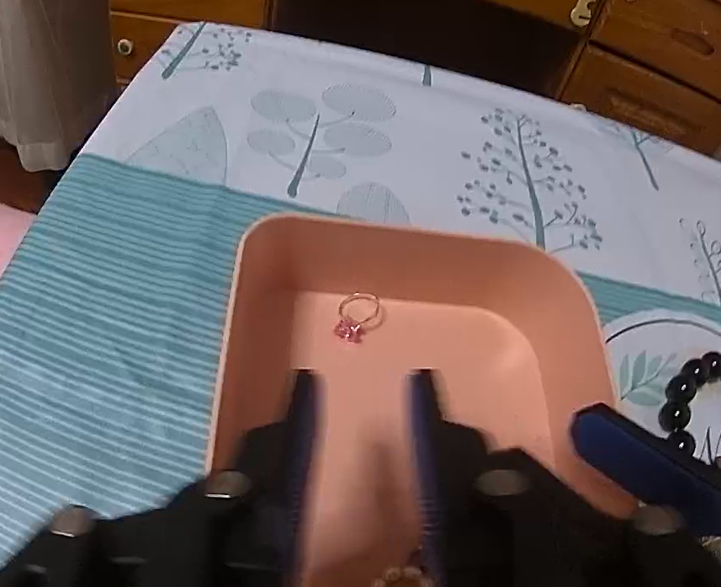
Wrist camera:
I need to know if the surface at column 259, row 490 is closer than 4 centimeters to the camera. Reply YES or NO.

NO.

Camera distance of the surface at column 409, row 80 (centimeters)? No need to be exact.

Roughly 32 centimeters.

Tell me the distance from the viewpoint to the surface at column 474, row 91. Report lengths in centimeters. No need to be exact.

Roughly 32 centimeters.

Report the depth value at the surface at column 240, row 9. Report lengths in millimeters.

Roughly 754 millimeters.

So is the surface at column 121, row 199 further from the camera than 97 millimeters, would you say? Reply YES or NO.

YES.

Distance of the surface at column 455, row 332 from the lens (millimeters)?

Roughly 215 millimeters.

